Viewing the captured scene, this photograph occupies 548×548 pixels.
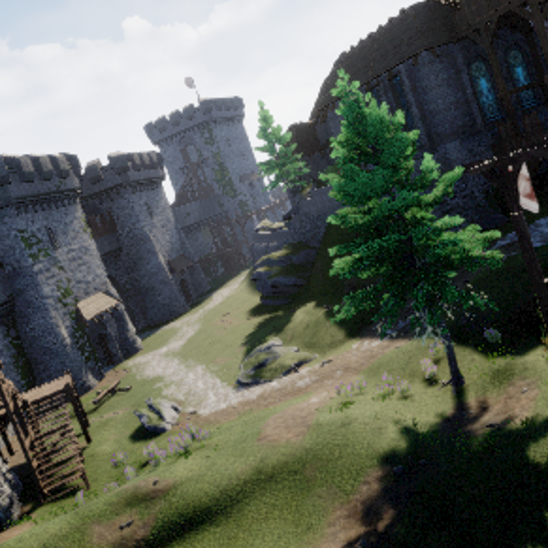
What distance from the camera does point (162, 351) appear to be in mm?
47348

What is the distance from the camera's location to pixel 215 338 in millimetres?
45375

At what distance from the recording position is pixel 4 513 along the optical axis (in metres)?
23.6

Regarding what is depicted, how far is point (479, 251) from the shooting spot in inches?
778

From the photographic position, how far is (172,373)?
3947 centimetres

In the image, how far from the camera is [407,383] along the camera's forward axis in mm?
22182

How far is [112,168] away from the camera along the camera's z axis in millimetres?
59013

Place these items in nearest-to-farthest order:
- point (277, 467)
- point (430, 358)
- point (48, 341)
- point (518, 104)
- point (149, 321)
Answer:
1. point (277, 467)
2. point (430, 358)
3. point (518, 104)
4. point (48, 341)
5. point (149, 321)

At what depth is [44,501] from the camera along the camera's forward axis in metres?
25.2

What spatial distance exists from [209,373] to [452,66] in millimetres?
23679

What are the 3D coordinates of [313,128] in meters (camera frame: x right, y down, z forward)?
(4.01, -14.81, 59.82)

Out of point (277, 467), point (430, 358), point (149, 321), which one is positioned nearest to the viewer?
point (277, 467)

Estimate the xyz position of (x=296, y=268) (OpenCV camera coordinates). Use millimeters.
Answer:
(1842, -629, 48541)

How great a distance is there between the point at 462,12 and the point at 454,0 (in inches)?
119

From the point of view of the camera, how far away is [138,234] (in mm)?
60502

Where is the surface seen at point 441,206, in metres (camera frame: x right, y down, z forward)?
(9.52, -3.96, 33.91)

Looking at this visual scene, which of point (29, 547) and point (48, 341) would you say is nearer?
point (29, 547)

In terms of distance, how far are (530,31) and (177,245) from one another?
145 ft

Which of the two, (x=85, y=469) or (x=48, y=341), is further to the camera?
(x=48, y=341)

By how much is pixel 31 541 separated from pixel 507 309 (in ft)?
62.0

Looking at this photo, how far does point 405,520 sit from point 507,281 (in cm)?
1370

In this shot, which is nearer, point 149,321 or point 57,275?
point 57,275

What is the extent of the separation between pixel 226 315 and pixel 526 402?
36646 millimetres
